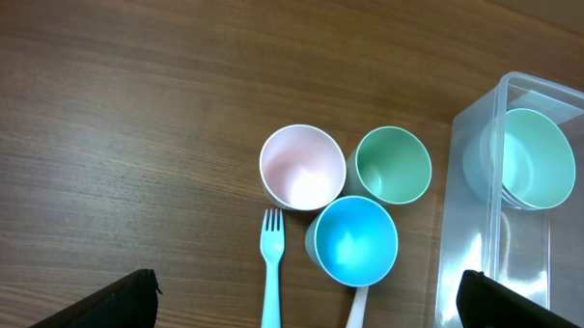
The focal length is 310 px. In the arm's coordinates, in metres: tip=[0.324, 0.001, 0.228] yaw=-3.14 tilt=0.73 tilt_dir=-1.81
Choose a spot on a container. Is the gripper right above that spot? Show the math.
Container: pixel (467, 212)
Going straight down, the gripper lands at: (258, 263)
Error right in the picture ≈ 0.220 m
Error up in the picture ≈ 0.056 m
Picture right, in the arm's axes = (cos(yaw), sin(yaw)) = (cos(-3.14), sin(-3.14)) = (-1.000, -0.002)
Picture up, in the arm's axes = (-sin(yaw), cos(yaw)) = (0.002, -1.000)
Move = error right × picture right + error up × picture up = 0.220 × (-1.000, -0.002) + 0.056 × (0.002, -1.000) = (-0.220, -0.056) m
Target = tip + move = (0.324, 0.001) + (-0.220, -0.056) = (0.104, -0.055) m
Distance to move = √((-0.220)² + (-0.056)²) = 0.227 m
Lined up (within 0.02 m)? 0.227 ≥ 0.02, so no
